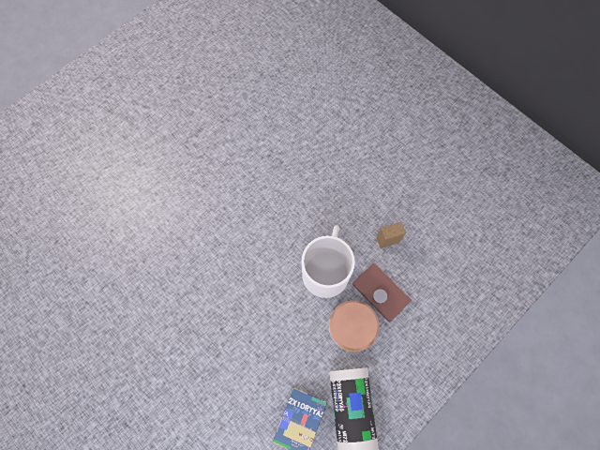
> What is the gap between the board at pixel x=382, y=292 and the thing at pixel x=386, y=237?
3.3 cm
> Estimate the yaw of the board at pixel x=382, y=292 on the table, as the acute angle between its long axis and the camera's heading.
41 deg
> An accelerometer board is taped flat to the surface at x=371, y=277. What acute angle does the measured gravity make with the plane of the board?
90 deg
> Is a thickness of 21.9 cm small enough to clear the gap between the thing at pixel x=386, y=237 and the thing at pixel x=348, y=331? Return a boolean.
false
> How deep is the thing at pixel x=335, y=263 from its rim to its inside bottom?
9.8 cm
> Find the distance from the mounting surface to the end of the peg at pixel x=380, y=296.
1.0 cm
